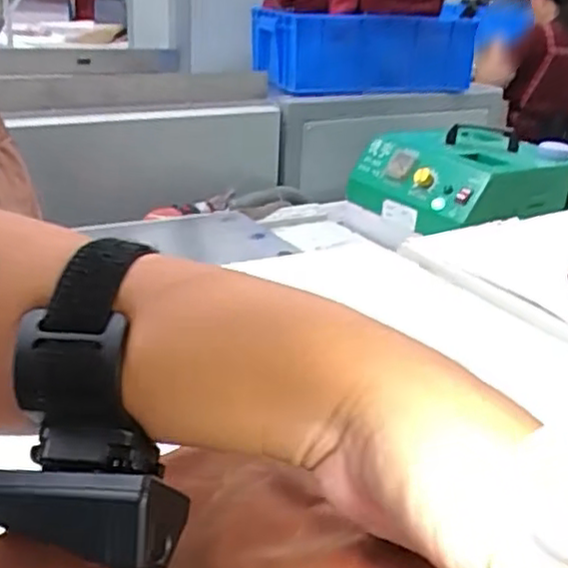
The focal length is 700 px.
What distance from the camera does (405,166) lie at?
1.273 m

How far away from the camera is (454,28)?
1621mm

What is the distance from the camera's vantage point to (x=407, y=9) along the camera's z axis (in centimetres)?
166.2

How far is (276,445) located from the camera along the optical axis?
0.226 meters

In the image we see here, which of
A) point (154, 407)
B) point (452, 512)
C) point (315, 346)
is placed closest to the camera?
point (452, 512)

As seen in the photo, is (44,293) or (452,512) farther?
(44,293)

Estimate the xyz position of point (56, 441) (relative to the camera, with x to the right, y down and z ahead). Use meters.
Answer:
(-0.078, 0.054, 0.242)

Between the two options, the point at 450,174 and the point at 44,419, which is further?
the point at 450,174

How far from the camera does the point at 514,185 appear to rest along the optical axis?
1229 mm

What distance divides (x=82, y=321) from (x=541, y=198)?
121.0 centimetres

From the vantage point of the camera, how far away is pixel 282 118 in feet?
4.677

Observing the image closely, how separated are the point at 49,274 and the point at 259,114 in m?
1.182

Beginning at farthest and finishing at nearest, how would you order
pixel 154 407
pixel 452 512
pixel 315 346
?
pixel 154 407 > pixel 315 346 > pixel 452 512

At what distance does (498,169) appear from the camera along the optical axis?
3.979 feet

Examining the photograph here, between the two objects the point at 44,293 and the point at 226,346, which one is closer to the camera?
the point at 226,346

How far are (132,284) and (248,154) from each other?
1.137 meters

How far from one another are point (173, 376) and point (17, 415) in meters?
0.072

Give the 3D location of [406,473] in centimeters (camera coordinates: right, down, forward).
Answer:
(3.3, 5.1, 18.6)

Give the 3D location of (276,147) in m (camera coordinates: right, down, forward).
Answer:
(-0.015, -0.267, 1.376)

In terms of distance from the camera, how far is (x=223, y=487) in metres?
0.276

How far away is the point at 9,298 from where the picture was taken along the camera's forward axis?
0.782ft

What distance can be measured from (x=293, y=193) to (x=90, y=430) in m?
1.213

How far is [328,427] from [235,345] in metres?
0.038
